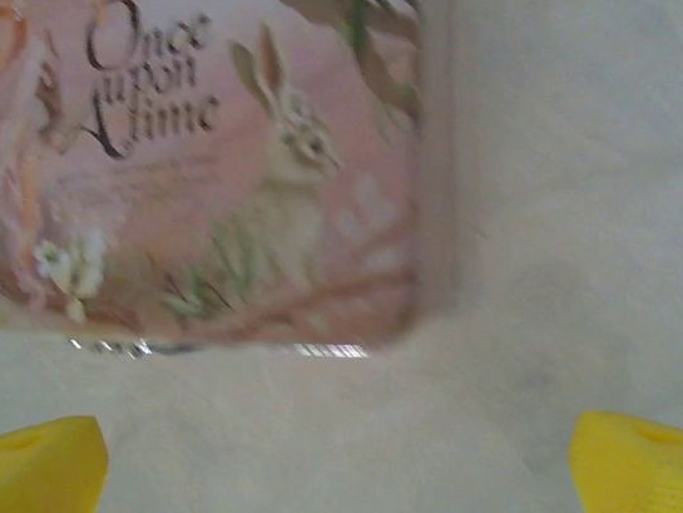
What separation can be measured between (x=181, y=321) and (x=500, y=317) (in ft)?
0.41

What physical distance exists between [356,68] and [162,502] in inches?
9.42

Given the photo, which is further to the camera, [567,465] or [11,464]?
[567,465]

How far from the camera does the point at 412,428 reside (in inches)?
8.32

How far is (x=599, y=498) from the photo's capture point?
8.6 centimetres

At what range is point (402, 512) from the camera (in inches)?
8.29

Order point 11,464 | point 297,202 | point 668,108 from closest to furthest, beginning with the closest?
point 11,464 → point 297,202 → point 668,108

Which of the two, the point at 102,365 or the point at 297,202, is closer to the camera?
the point at 297,202

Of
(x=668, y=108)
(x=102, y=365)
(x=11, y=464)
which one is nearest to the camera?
(x=11, y=464)

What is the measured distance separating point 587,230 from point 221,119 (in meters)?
0.14

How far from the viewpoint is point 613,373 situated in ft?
0.61

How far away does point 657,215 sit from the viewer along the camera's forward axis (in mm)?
184

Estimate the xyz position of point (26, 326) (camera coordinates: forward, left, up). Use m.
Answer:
(0.181, 0.118, -0.026)

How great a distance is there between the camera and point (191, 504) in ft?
0.82

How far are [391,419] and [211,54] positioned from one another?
161mm

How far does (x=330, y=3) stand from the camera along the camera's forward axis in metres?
0.14

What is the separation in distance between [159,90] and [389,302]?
10.7 cm

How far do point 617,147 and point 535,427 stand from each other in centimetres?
11.2

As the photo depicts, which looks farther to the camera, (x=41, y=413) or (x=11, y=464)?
(x=41, y=413)

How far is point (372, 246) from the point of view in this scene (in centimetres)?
13.4

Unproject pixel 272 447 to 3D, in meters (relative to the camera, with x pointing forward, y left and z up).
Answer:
(0.235, 0.033, -0.091)

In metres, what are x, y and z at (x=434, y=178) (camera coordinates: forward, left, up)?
(0.215, -0.040, 0.034)

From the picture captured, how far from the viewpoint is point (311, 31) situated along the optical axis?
144 millimetres
